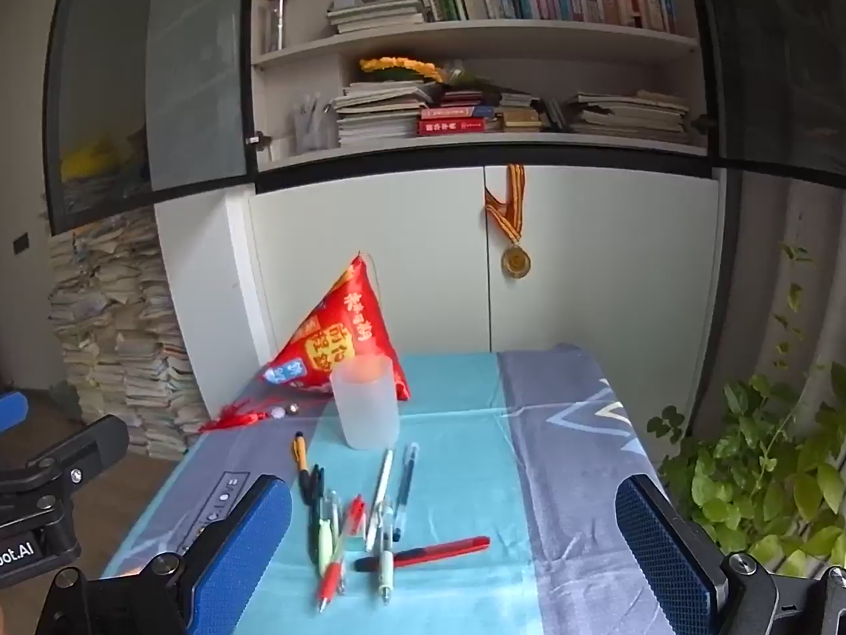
Given a 31 millimeters finger opening, is the frosted plastic cup too wide? Format: JSON
=> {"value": true}
The frosted plastic cup is fixed in place; which horizontal direction should the leafy plant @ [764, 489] be shifted to reach it? Format: JSON
=> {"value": "left"}
For the leafy plant to reach the frosted plastic cup, which vertical direction in the image does it need to move? Format: JSON
=> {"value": "up"}
